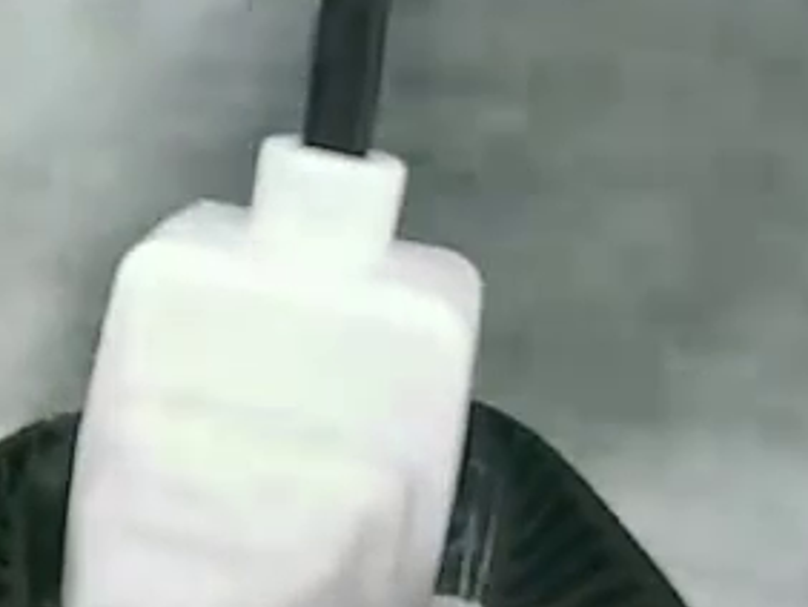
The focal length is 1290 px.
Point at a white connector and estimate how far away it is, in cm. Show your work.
Location: (270, 453)
Endpoints: (74, 465), (441, 543)
Span in the image = √((441 − 74)² + (543 − 465)²) = 375 px
Actual span ≈ 3.1 cm
Distance = focal length × actual span ÷ span in the image = 1290 × 3.1 ÷ 375 = 10.7 cm
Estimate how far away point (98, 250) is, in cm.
12.1
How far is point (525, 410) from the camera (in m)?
0.126
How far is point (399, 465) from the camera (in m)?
0.103
